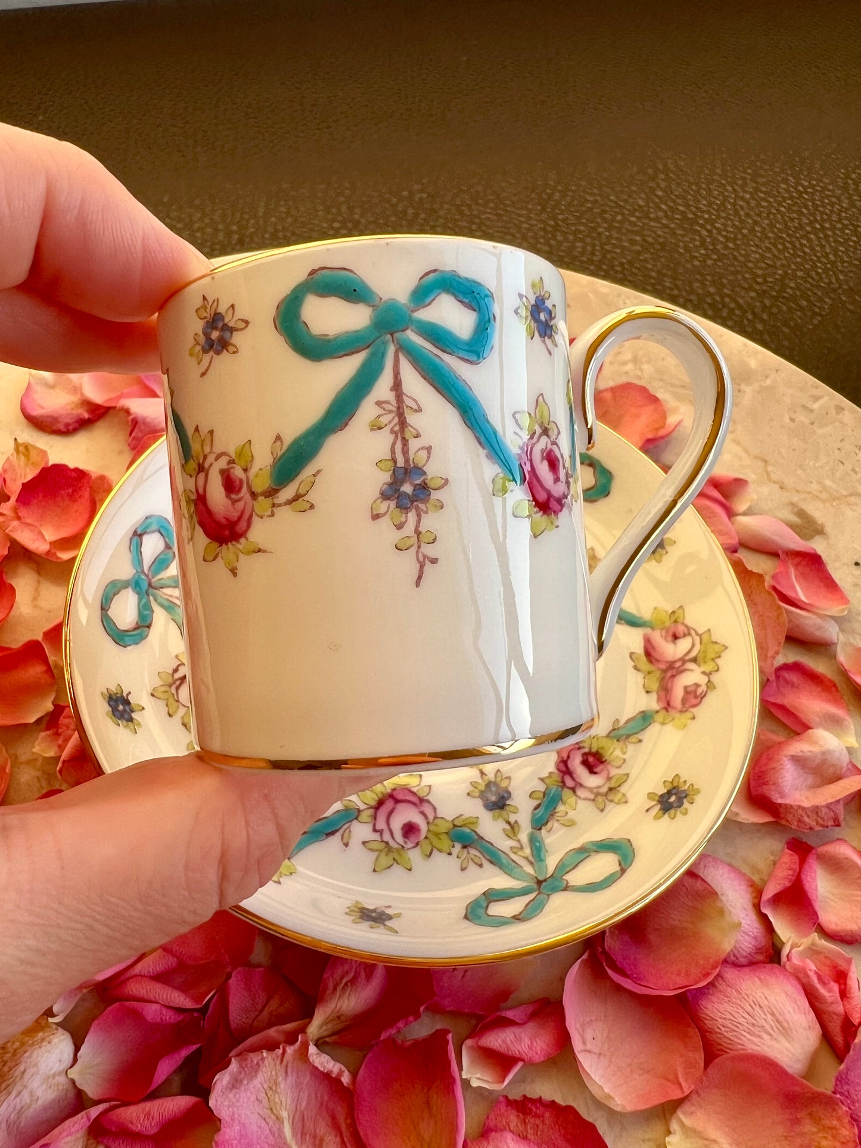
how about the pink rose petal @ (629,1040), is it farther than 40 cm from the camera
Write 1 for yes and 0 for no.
0
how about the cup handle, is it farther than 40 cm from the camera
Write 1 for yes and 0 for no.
0
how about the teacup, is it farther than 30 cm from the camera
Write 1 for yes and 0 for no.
0
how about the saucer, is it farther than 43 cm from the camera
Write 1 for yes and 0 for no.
0
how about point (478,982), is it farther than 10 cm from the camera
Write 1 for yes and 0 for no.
1
